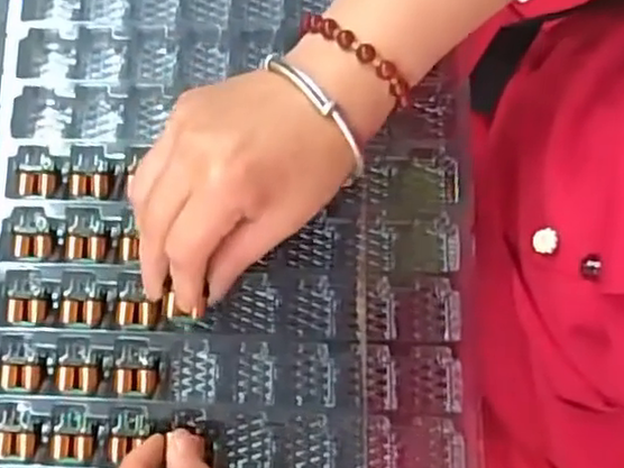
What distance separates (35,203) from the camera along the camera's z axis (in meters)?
0.36

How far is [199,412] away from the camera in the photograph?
0.34m

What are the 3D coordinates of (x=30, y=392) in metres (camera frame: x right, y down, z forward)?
(-0.137, 0.077, 0.343)

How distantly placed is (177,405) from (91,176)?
12.2 cm

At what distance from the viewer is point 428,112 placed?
0.39 meters

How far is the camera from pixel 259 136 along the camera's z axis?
11.45 inches

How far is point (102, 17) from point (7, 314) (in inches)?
6.63

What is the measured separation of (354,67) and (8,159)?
7.12 inches

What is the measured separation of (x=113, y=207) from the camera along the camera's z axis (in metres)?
0.36

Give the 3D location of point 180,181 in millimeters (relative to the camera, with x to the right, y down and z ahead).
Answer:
(-54, -22, 295)

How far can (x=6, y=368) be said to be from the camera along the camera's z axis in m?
0.34

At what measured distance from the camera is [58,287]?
0.35m

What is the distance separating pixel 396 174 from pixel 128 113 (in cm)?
14.0

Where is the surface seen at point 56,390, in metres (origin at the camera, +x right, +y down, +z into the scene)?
(-0.124, 0.076, 0.345)

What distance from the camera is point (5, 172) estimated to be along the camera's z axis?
0.36 metres

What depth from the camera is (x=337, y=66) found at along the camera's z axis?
1.028 ft
